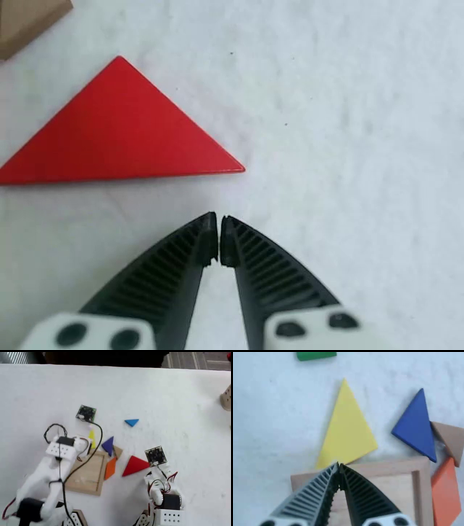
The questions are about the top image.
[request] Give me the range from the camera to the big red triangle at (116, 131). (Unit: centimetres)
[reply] 12.9
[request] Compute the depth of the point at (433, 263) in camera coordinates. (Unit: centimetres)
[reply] 15.3
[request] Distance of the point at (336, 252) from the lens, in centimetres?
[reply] 14.5
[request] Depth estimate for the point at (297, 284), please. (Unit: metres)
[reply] 0.089
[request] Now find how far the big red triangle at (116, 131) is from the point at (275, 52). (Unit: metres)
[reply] 0.078
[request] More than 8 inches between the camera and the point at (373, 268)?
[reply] No
